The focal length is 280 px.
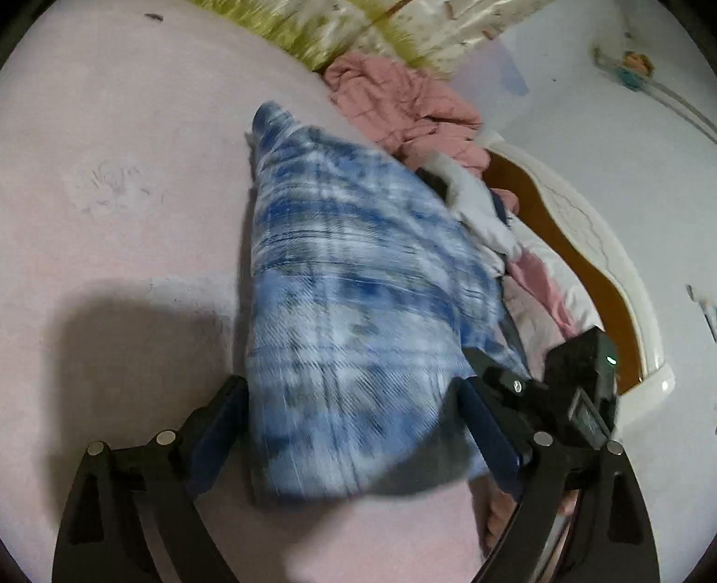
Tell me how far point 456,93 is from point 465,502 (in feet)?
3.805

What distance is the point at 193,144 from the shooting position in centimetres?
17.8

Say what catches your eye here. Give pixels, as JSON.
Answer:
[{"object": "large soft plaid garment", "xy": [357, 276]}, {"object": "pink bed sheet", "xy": [117, 183]}]

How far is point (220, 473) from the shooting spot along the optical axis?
0.087 m

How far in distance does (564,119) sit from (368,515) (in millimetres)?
1769

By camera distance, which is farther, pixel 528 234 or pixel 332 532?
pixel 528 234

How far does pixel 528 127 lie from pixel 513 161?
12.80 inches

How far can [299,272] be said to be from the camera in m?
0.122

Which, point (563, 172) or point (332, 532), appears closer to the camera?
point (332, 532)

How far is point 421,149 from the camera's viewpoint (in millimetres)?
785

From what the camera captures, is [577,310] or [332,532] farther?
[577,310]

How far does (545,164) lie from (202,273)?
1.488 meters

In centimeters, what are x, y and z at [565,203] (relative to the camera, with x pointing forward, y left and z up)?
(91.8, -87.2, 37.8)

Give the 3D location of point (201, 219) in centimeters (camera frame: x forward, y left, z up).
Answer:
(14.8, 9.4, 4.4)

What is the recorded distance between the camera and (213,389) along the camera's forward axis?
0.106 meters

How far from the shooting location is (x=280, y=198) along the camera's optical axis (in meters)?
0.151

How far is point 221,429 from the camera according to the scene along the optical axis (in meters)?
0.081

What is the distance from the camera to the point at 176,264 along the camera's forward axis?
0.120 m
